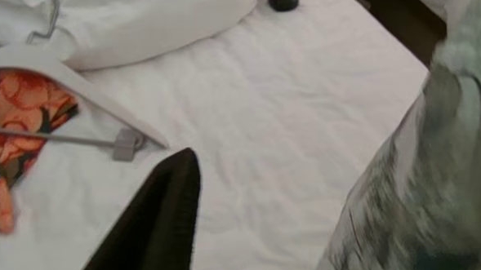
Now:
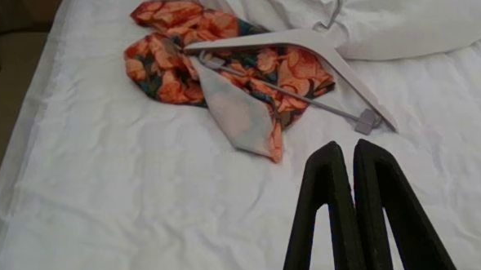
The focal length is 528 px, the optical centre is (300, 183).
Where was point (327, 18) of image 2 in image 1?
[44, 24]
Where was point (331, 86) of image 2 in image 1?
[73, 110]
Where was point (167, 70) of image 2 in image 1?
out of view
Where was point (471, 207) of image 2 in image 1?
[271, 221]
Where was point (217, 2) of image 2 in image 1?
out of view
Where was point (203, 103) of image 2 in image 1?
out of view
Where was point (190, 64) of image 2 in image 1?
out of view
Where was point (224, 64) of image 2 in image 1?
out of view
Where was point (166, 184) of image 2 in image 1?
out of view
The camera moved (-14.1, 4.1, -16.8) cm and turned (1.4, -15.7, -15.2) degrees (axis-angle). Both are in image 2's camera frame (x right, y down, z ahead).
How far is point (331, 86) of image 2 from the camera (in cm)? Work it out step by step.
Match in image 1: (73, 110)
Lens distortion: small
Without the rotation = (73, 110) rotated by (-1.4, 15.7, 15.2) degrees = (252, 93)
Shift in x = 252 - 331 = -79 px
Pixels from centre = 252 - 300 = -48 px
Depth = (focal length * move right - pixels from centre * move ahead) / shift = (528 * (-14.1) - (-48) * (-16.8)) / (-79) = (-7444.8 - 806.4) / (-79) = -8251.2 / (-79) = 104.4 cm
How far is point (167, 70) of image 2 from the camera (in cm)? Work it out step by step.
Match in image 1: out of view, so can't triangulate
Depth ≈ 95.2 cm
